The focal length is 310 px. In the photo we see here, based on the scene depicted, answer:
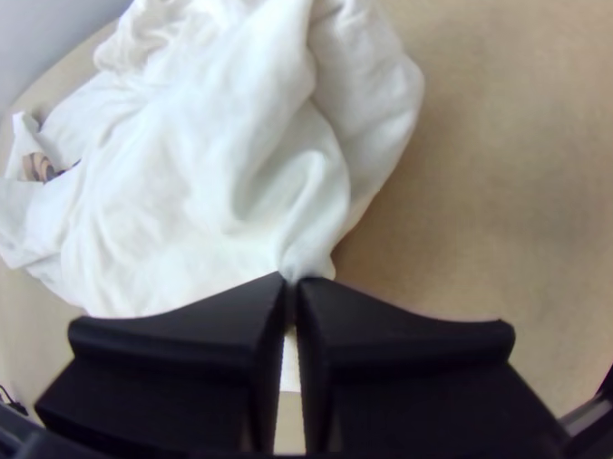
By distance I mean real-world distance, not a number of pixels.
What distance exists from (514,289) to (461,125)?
0.092 m

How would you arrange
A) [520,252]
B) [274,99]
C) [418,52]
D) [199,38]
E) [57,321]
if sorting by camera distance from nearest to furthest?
[274,99], [520,252], [418,52], [199,38], [57,321]

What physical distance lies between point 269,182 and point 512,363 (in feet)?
0.511

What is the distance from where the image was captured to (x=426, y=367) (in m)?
0.040

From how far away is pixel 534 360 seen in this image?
124 millimetres

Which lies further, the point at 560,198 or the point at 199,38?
the point at 199,38

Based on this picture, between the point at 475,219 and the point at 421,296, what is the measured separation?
48 millimetres

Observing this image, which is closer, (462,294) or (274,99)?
(274,99)

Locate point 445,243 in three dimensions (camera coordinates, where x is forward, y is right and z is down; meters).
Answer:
(0.147, 0.070, 0.009)

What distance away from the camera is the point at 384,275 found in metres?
0.157

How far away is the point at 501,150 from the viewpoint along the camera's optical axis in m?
0.139

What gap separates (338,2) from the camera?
0.337 feet

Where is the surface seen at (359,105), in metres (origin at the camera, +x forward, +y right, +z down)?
(0.123, 0.023, -0.052)

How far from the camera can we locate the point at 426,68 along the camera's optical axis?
0.155m

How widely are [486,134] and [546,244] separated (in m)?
0.068

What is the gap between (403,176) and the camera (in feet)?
0.515

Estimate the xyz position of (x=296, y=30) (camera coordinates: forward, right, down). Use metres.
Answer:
(0.105, -0.003, -0.078)

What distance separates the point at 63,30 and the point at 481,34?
551mm

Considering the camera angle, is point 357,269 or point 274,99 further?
point 357,269

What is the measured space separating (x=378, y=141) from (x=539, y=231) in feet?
0.326

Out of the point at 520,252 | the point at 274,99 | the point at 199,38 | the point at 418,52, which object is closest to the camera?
the point at 274,99

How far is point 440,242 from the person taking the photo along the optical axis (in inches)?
5.84

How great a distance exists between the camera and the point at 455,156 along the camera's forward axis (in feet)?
0.485
